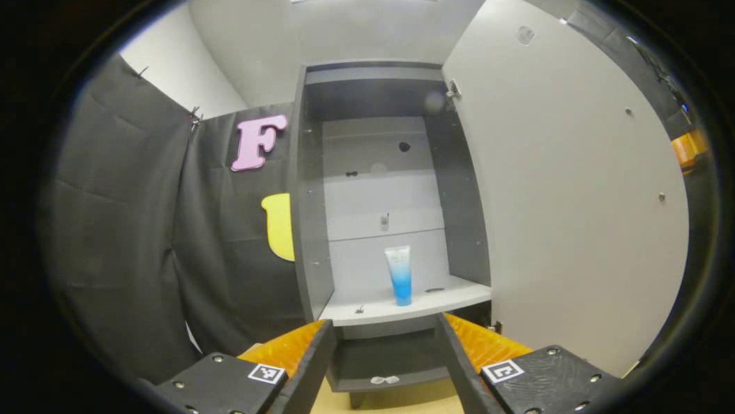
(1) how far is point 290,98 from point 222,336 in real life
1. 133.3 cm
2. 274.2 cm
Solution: 2
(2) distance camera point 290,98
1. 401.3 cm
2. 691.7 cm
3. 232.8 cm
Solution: 3
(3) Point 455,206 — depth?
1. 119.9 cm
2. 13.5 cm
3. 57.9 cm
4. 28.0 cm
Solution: 3
